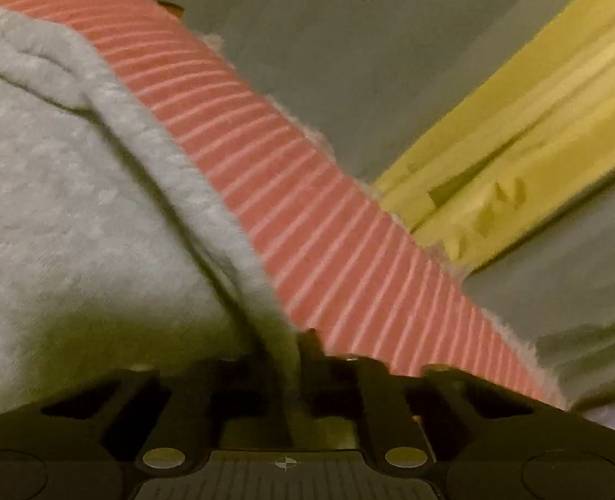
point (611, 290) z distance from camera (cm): 89.6
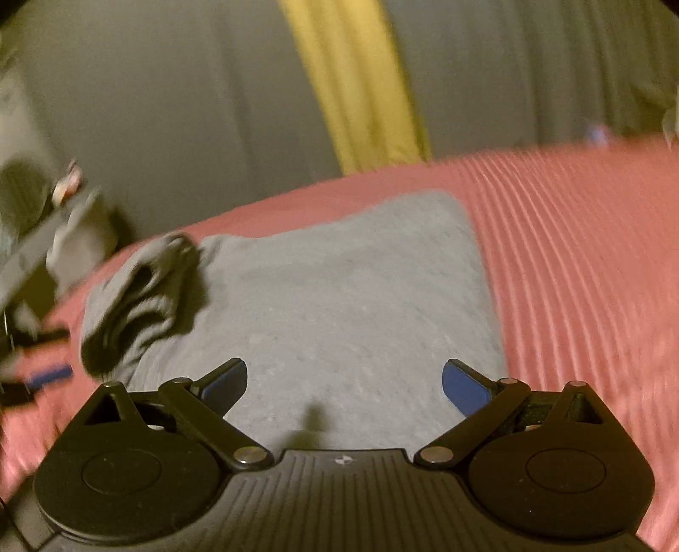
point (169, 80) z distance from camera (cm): 85.4
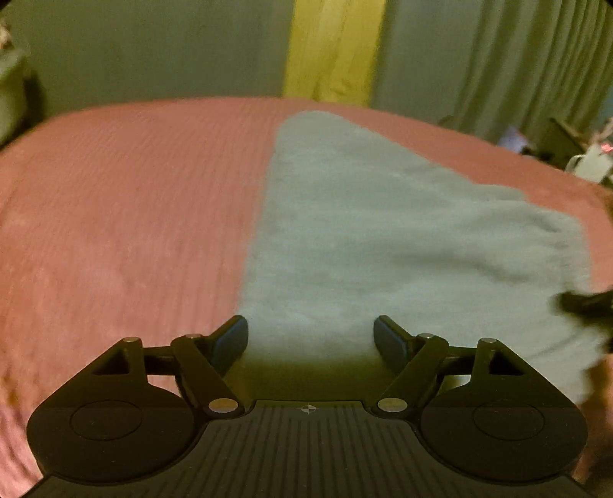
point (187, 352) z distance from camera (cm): 8.3
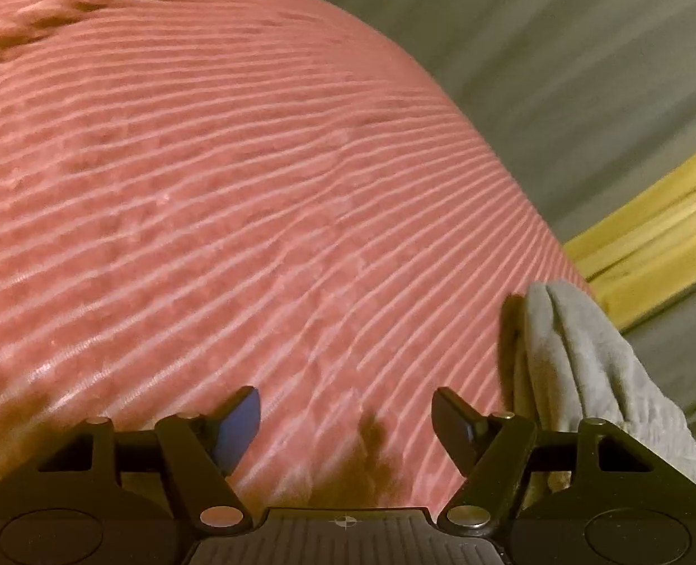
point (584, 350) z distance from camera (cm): 24.2
